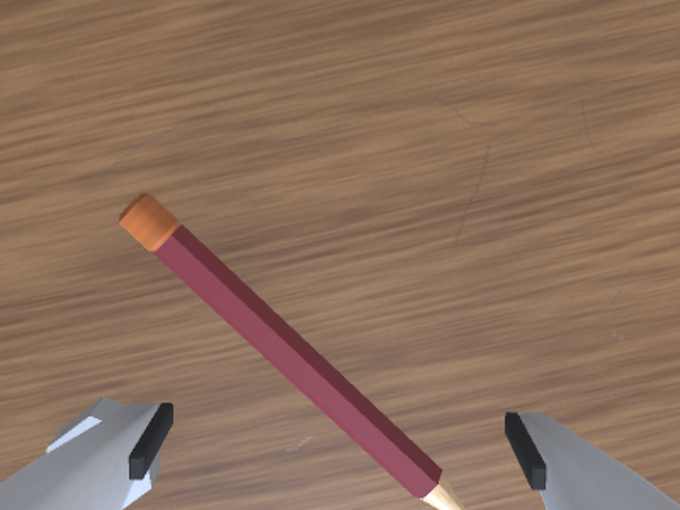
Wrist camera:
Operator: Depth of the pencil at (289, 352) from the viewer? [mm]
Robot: approximately 161 millimeters
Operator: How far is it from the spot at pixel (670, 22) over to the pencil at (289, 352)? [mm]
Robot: approximately 100 millimeters
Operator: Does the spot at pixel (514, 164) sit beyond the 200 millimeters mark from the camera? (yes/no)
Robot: no
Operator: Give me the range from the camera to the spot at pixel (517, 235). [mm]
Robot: approximately 164 millimeters
